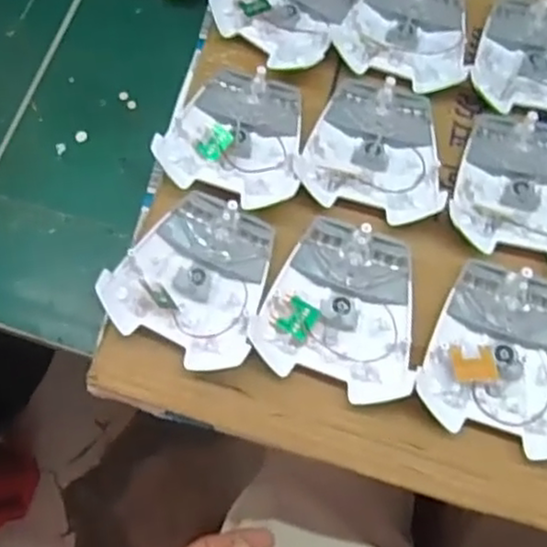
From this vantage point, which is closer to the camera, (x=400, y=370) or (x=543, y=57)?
(x=400, y=370)

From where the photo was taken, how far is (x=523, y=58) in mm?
532

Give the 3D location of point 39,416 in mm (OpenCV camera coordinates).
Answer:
(-369, 223, 1081)

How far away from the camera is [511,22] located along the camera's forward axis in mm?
547

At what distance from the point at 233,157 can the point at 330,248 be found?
0.307 feet

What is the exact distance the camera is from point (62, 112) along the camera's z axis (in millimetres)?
510

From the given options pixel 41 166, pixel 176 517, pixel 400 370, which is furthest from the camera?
pixel 176 517

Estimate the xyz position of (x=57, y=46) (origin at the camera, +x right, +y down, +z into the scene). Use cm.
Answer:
(-17.6, -18.5, 52.7)

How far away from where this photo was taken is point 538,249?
0.480 metres

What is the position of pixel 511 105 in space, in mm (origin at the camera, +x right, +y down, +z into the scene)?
(173, -125, 516)

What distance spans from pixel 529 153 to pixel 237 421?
278 mm

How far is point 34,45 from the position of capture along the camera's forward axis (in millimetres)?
525

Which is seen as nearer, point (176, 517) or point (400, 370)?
point (400, 370)

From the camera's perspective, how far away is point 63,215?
482 millimetres

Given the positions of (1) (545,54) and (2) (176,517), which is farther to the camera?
(2) (176,517)

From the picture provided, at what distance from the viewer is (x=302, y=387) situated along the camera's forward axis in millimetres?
445

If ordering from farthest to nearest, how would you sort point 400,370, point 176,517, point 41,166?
point 176,517
point 41,166
point 400,370

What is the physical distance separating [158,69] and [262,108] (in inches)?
3.80

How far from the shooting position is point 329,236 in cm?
47.7

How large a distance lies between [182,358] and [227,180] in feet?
0.413

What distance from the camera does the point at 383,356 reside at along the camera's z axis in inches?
17.70

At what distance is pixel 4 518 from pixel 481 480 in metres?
0.801

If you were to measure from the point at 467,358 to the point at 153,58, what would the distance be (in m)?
0.320
